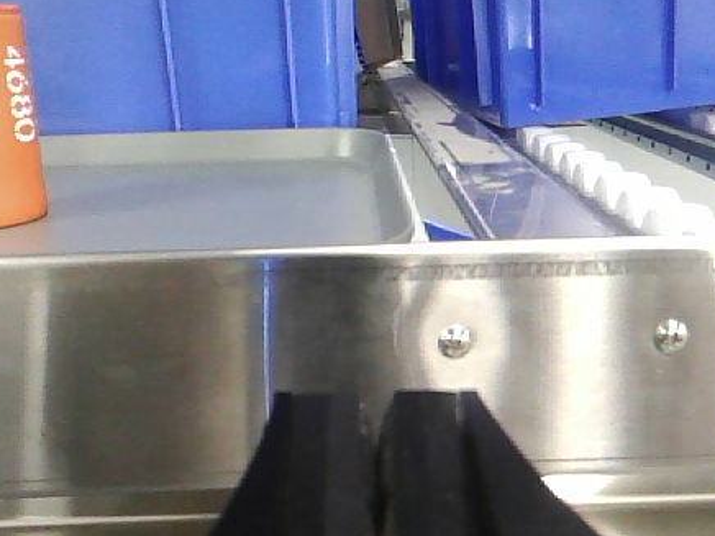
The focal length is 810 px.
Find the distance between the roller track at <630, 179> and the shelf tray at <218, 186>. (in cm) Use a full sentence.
In the real scene, the roller track at <630, 179> and the shelf tray at <218, 186> are separated by 20.6 centimeters, point to point.
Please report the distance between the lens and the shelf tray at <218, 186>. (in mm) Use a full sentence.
In camera coordinates, the shelf tray at <218, 186> has a depth of 386 millimeters.
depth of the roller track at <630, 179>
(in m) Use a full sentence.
The range from the camera to the roller track at <630, 179> is 0.408 meters.
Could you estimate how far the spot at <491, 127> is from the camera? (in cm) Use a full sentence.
The spot at <491, 127> has a depth from the camera of 66.2 centimeters.
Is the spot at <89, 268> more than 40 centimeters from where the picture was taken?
Nope.
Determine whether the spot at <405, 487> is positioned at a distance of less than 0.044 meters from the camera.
Nope.
